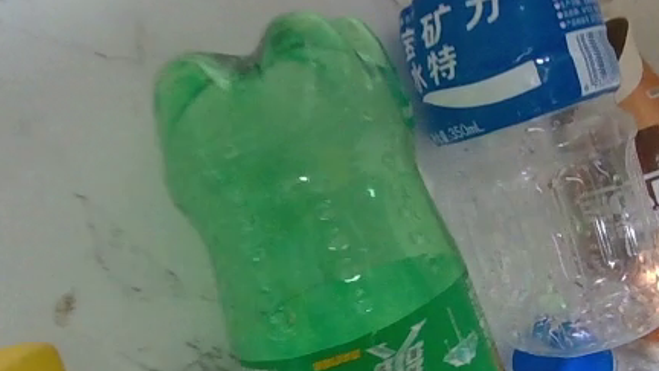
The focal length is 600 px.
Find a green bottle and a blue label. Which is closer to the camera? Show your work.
Green bottle: at (360, 344), depth: about 12.3 cm
Blue label: at (507, 46), depth: about 16.9 cm
Comparison: 12.3 < 16.9
Closer to the camera: green bottle
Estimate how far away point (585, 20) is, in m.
0.174
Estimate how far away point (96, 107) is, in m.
0.153
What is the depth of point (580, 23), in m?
0.172
